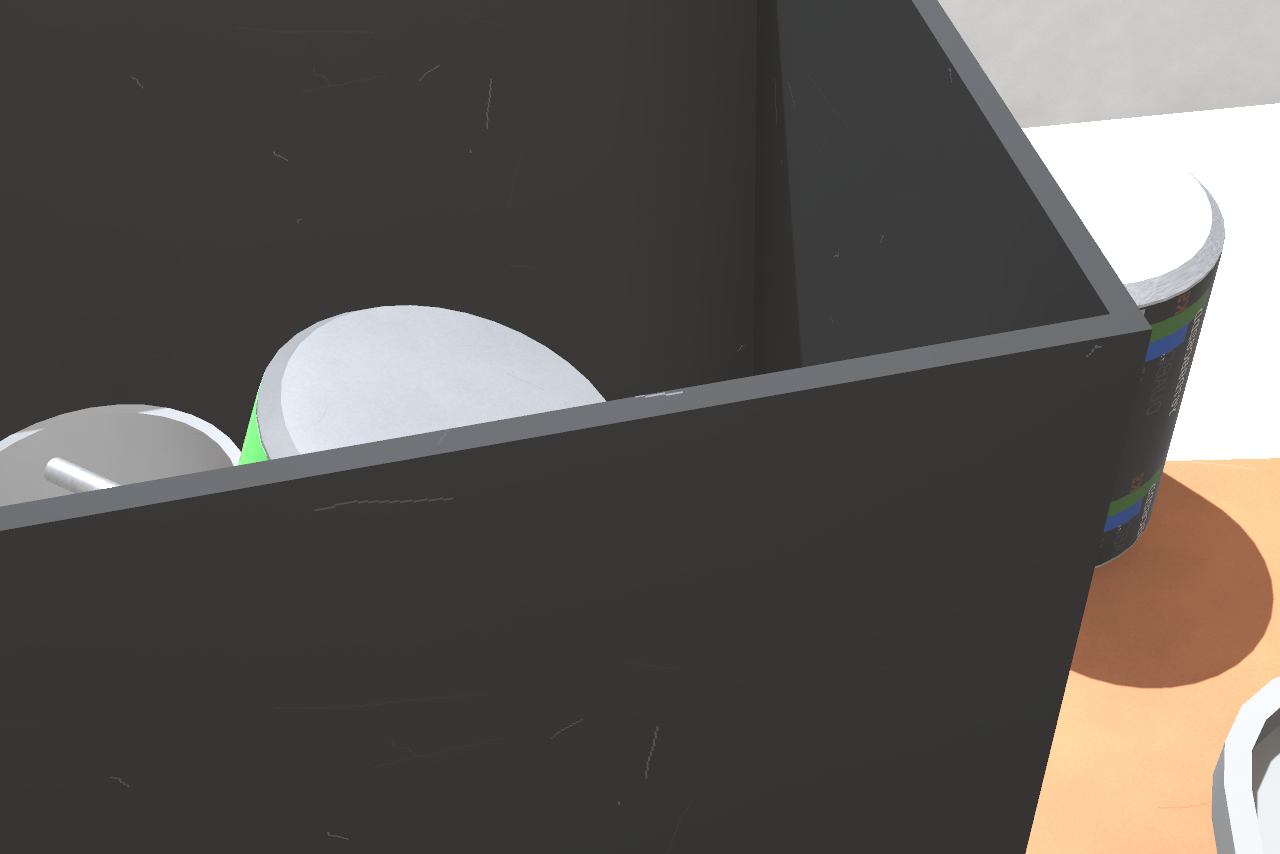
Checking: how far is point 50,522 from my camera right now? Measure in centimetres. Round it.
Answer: 21 centimetres.
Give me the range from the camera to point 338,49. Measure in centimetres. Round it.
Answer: 39 centimetres.
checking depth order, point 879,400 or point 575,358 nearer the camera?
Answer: Point 879,400.
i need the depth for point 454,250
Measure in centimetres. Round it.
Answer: 44 centimetres.
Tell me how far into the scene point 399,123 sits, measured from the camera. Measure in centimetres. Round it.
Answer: 40 centimetres.
